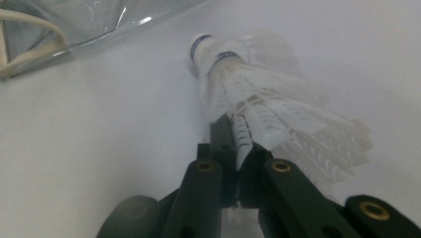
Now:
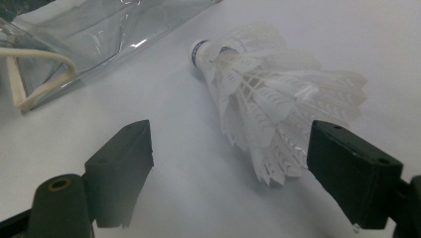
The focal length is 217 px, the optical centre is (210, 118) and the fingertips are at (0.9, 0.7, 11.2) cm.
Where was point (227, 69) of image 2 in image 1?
[225, 81]
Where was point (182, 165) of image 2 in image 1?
[163, 166]
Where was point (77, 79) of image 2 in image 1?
[66, 52]
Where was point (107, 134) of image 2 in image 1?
[90, 118]
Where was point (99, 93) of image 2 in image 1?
[88, 71]
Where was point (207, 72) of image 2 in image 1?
[204, 72]
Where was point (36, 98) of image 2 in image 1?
[18, 66]
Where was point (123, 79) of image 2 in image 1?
[116, 60]
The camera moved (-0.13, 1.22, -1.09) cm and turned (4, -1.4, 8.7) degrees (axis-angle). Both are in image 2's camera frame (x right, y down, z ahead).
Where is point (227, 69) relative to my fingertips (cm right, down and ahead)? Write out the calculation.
In image 1: (225, 81)
Lens distortion: small
With the camera's turn undone = (225, 81) rotated by (-4, 1.4, -8.7) degrees = (226, 94)
Parallax in y = 94 - 69 = 25 px
Pixels from centre = 94 - 118 = -24 px
Depth = (focal length * move down - pixels from centre * move ahead) / parallax = (217 * 1.22 - (-24) * (-1.09)) / 25 = (264.74 - 26.16) / 25 = 238.58 / 25 = 9.5 cm
Right of the camera = (x - centre x) * depth / focal length = (227 - 210) * 9.5 / 217 = 0.7 cm
Down from the camera = (y - centre y) * depth / focal length = (69 - 118) * 9.5 / 217 = -2.1 cm
Offset = (right, down, depth) - fingertips = (0.7, -2.1, 9.5) - (0.9, 0.7, 11.2) = (-0.2, -2.8, -1.7) cm
Between the fingers? no
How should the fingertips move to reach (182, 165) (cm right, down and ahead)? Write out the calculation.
In image 1: (163, 166)
Lens distortion: small
With the camera's turn undone = (163, 166) rotated by (-4, 1.4, -8.7) degrees = (177, 188)
Parallax in y = 188 - 165 = 23 px
Pixels from centre = 188 - 118 = 70 px
Depth = (focal length * move down - pixels from centre * move ahead) / parallax = (217 * 1.22 - 70 * (-1.09)) / 23 = (264.74 - (-76.3)) / 23 = 341.04 / 23 = 14.8 cm
Right of the camera = (x - centre x) * depth / focal length = (182 - 210) * 14.8 / 217 = -1.9 cm
Down from the camera = (y - centre y) * depth / focal length = (165 - 118) * 14.8 / 217 = 3.2 cm
Offset = (right, down, depth) - fingertips = (-1.9, 3.2, 14.8) - (0.9, 0.7, 11.2) = (-2.8, 2.5, 3.6) cm
Between the fingers? no
